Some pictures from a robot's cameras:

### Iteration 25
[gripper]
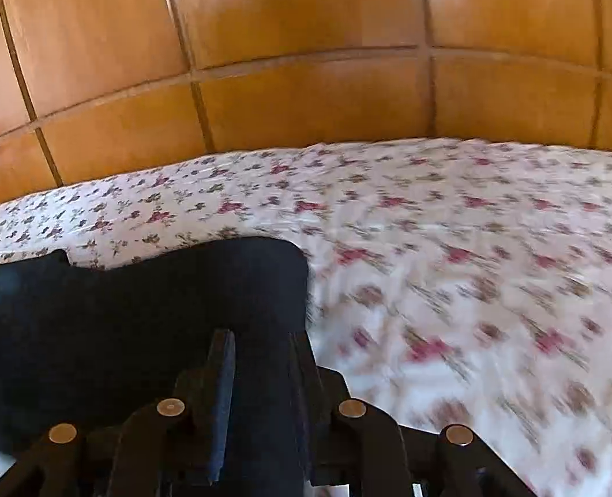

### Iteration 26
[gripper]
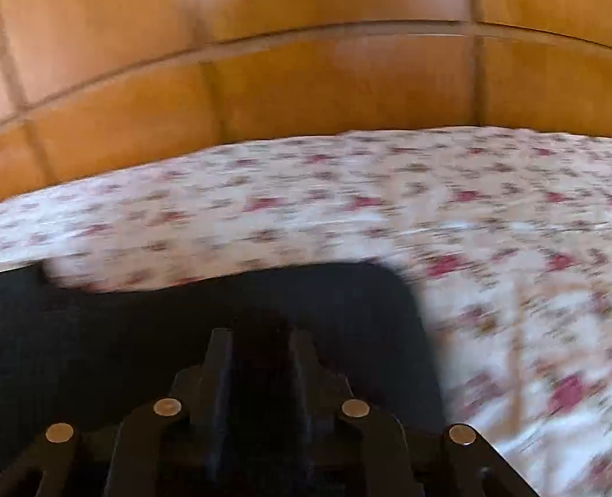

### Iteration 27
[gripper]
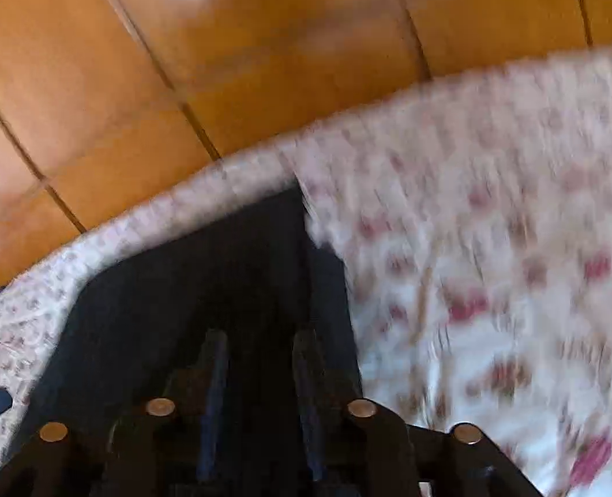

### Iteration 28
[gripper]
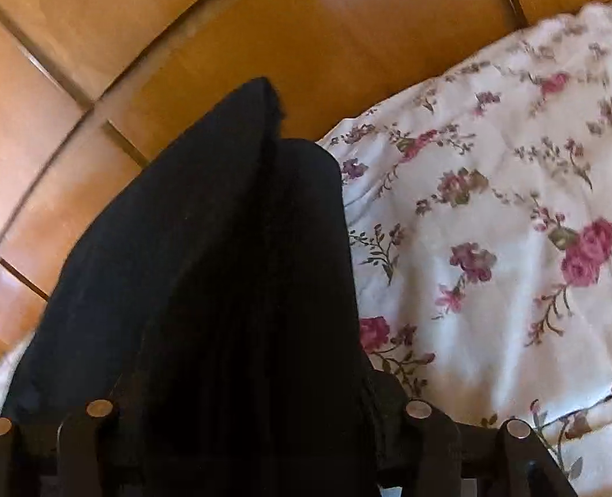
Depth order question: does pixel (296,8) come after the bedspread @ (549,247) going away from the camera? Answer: Yes
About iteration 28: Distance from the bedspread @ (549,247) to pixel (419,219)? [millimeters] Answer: Estimated: 68 millimetres.
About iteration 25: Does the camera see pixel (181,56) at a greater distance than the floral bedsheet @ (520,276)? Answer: Yes
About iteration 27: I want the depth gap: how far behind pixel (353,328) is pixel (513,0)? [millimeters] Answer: It's 172 millimetres deeper.
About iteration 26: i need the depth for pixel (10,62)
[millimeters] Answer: Approximately 407 millimetres.
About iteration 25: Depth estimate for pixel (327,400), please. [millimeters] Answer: I'd say 83 millimetres.
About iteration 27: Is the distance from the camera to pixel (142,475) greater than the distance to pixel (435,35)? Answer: No
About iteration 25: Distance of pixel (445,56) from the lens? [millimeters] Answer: The depth is 478 millimetres.
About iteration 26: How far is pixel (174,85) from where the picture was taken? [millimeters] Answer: 461 millimetres or so.
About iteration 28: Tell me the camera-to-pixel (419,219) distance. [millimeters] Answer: Around 168 millimetres.
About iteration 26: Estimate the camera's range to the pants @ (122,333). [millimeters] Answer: 174 millimetres.
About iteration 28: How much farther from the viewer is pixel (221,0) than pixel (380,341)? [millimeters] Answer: I'd say 88 millimetres.
